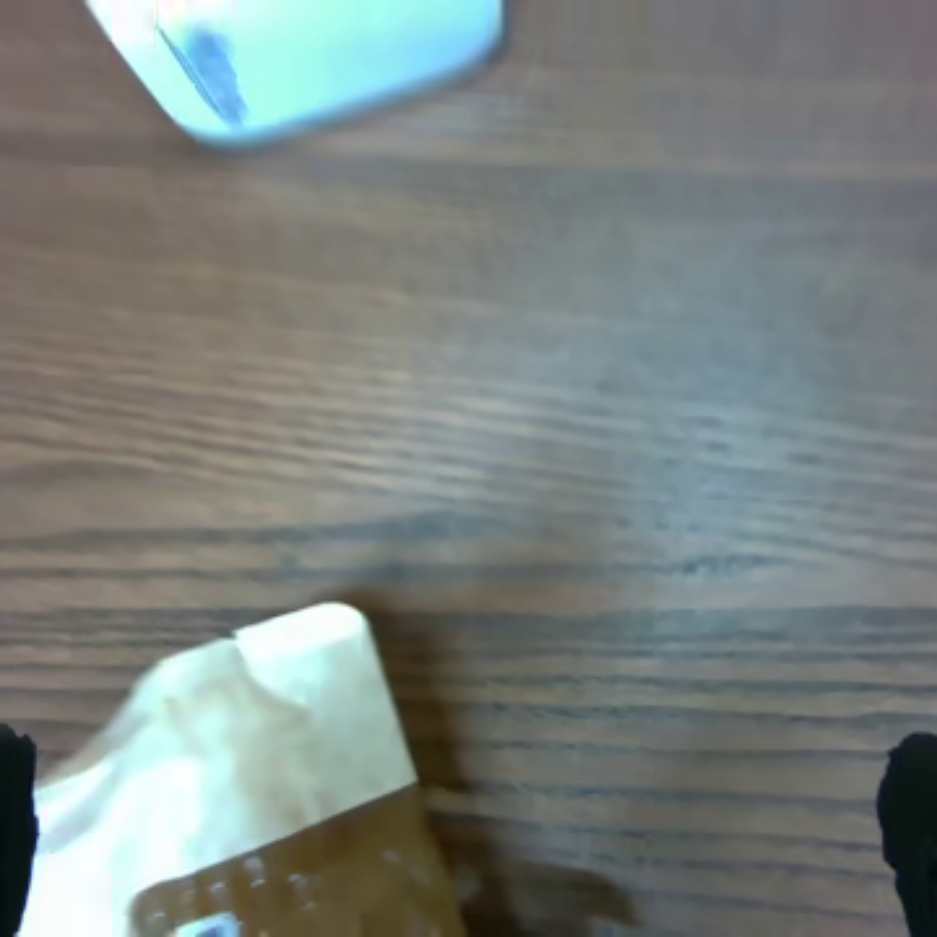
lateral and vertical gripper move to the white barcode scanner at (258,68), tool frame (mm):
55 left and 74 up
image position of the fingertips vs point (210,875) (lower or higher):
higher
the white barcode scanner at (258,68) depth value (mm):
205
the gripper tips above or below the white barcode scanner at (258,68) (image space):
below
